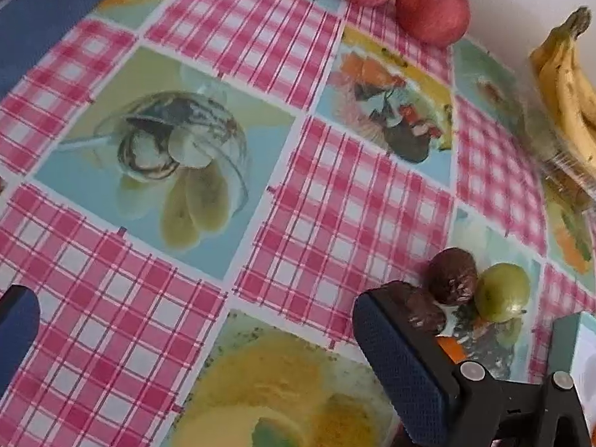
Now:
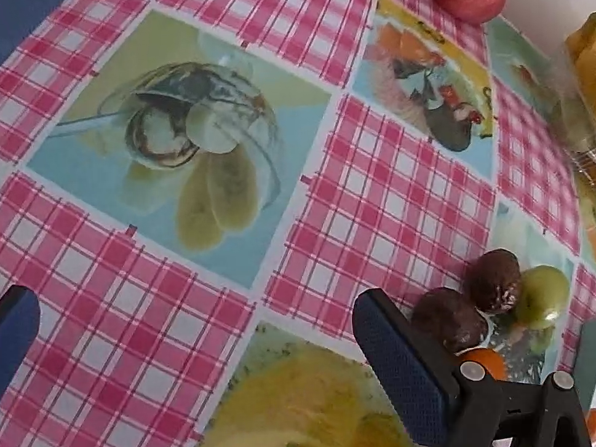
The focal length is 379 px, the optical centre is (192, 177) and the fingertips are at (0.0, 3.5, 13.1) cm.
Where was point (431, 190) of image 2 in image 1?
[388, 197]
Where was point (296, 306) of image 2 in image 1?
[263, 296]
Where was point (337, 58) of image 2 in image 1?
[303, 84]
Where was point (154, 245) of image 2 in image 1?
[141, 244]
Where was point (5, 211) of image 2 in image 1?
[15, 215]
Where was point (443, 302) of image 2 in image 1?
[397, 292]
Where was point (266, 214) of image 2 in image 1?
[236, 219]
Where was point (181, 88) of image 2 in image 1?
[165, 113]
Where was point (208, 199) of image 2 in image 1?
[186, 206]
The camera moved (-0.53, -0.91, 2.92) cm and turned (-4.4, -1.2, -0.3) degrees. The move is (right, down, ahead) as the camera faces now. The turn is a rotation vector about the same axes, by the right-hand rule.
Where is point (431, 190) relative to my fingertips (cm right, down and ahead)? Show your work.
Match in image 1: (388, 197)
Lens distortion: too large to triangulate
Estimated depth: about 16.8 cm
Right of the camera: about 12.4 cm
Down from the camera: about 0.7 cm
From the fingertips = (right, down, depth) - fingertips = (12.4, 0.7, 16.8) - (0.0, 3.5, 13.1) = (12.4, -2.8, 3.7) cm
If I closed now, would that point be between the fingertips? no
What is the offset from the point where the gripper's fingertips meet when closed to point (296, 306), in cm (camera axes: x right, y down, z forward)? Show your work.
Match in image 1: (263, 296)
Lens distortion: small
Corrected for the turn = (263, 296) rotated by (4.4, 1.2, 0.3) degrees = (269, 266)
Parallax in y = 266 - 306 = -40 px
Pixels from centre = 266 - 177 = 89 px
Depth = (focal length * move down - pixels from centre * move ahead) / parallax = (379 * (-0.91) - 89 * 2.92) / (-40) = (-344.89 - 259.88) / (-40) = -604.77 / (-40) = 15.1 cm
Right of the camera: about 4.5 cm
Down from the camera: about 5.5 cm
From the fingertips = (right, down, depth) - fingertips = (4.5, 5.5, 15.1) - (0.0, 3.5, 13.1) = (4.5, 2.0, 2.0) cm
If I closed now, would that point be between the fingertips? no
